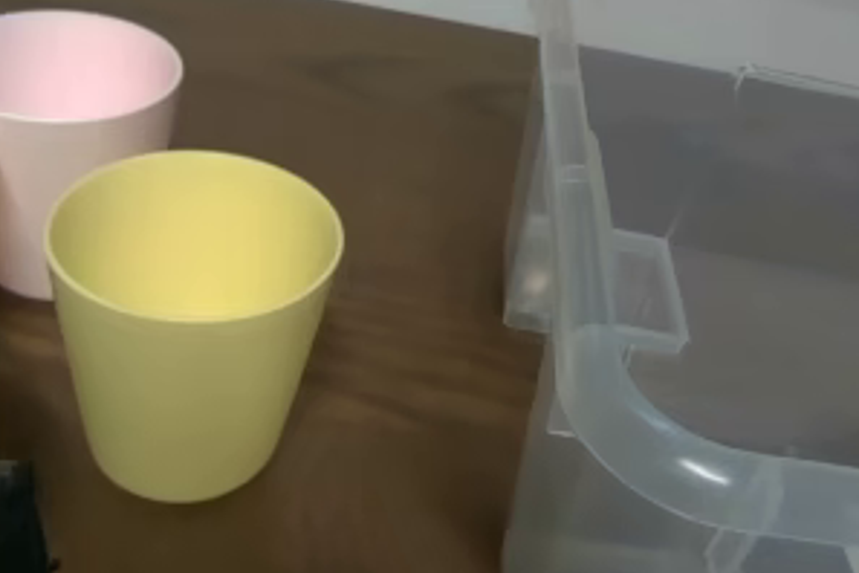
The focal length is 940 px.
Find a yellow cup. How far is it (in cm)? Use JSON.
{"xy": [195, 241], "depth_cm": 29.3}
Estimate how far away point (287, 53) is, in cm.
53.2
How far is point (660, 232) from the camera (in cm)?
43.4
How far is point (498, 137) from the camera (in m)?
0.502
